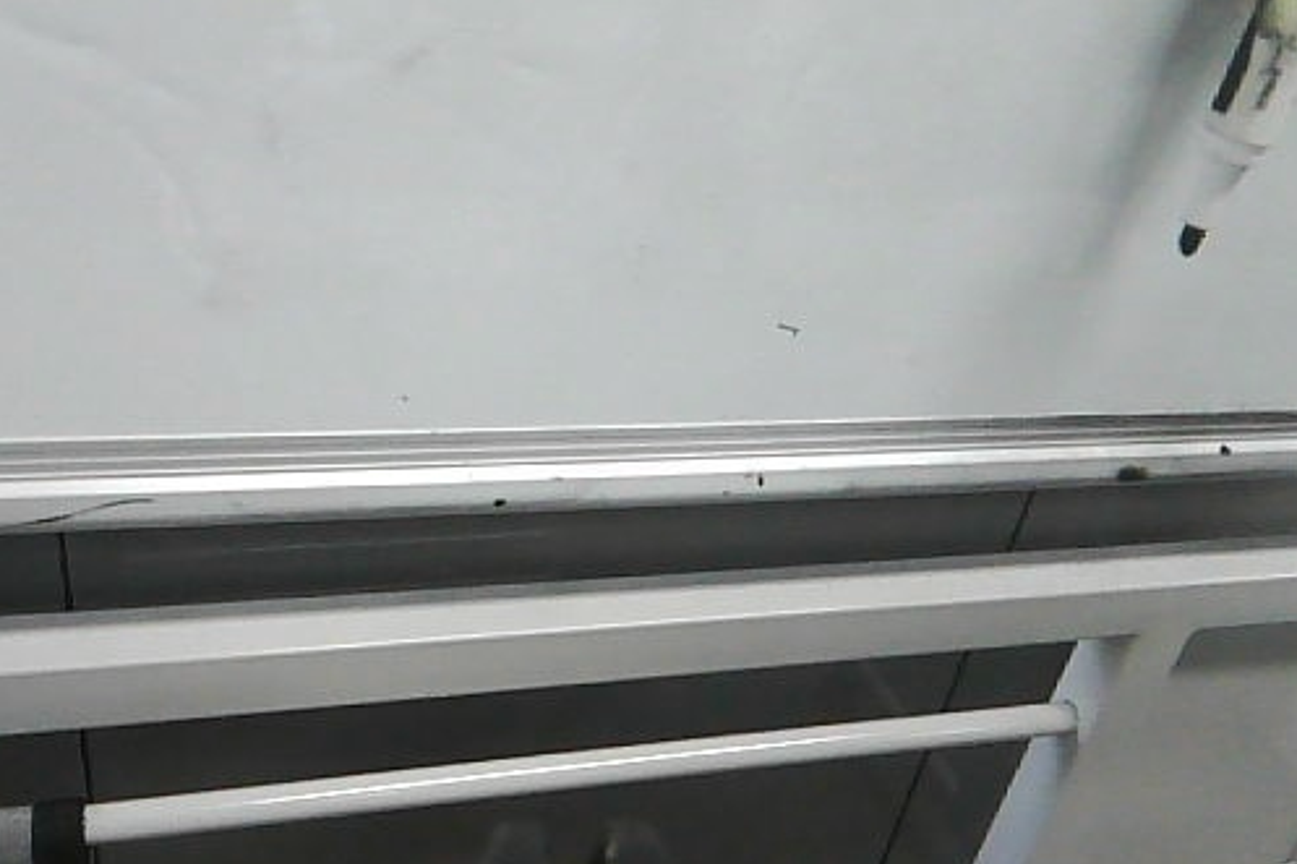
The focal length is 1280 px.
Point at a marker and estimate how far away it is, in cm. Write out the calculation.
Location: (1287, 35)
Endpoints: (1216, 91), (1283, 122)
Size in pixels = sqrt((1283 - 1216)^2 + (122 - 91)^2) = 74 px
Physical size: about 1.4 cm
Depth = focal length * physical size / size in pixels = 1280 * 1.4 / 74 = 24.2 cm
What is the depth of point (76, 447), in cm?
25.5
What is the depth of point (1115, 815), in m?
0.457
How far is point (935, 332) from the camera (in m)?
0.297
